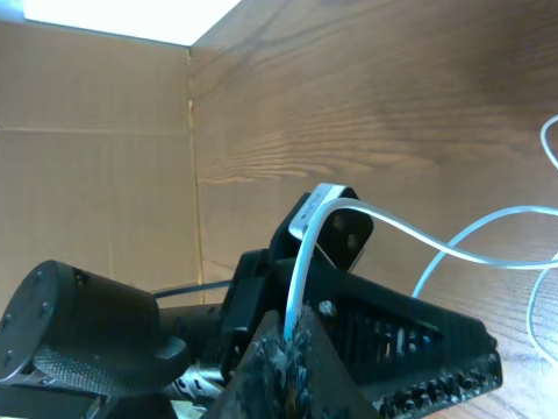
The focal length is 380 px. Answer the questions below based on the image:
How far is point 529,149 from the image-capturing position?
13.13 inches

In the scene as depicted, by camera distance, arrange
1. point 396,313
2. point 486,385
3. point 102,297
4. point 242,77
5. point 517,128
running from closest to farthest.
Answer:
1. point 486,385
2. point 396,313
3. point 102,297
4. point 517,128
5. point 242,77

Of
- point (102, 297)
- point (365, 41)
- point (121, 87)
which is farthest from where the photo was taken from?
point (121, 87)

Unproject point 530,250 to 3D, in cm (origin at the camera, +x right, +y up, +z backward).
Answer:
(22.8, -3.7, -33.9)

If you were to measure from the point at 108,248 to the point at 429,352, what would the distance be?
0.840 m

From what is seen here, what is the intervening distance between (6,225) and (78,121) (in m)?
0.255

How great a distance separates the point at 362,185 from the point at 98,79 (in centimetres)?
65.7

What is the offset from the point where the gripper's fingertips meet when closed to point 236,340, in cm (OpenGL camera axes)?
(-1.8, -2.1, -6.4)

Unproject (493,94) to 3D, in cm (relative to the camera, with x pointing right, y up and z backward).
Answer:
(20.4, 10.9, -35.5)

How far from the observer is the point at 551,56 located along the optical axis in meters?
0.314

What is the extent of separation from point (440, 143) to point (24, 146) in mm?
775

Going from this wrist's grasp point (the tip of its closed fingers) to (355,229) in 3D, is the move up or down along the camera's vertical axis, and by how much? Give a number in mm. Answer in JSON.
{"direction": "up", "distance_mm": 22}

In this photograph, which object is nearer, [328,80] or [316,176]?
[328,80]

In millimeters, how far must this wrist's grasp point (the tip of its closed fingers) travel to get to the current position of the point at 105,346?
112

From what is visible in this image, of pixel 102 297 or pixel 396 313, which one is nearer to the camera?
pixel 396 313

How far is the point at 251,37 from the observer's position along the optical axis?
2.289 feet

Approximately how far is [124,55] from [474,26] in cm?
75.4

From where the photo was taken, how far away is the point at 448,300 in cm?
41.1

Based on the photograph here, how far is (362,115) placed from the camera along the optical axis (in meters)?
0.492

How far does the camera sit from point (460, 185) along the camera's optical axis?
389 mm

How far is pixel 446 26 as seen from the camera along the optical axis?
38.7cm

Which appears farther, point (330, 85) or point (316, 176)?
point (316, 176)

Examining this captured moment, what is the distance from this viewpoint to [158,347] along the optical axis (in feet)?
0.633

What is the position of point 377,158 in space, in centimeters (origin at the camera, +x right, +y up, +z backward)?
(12.5, 6.4, -47.8)

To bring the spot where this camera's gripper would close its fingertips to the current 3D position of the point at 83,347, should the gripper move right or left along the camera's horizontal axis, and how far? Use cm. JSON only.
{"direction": "left", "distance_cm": 8.5}

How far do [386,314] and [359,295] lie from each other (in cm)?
1.3

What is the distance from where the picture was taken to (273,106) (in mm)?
655
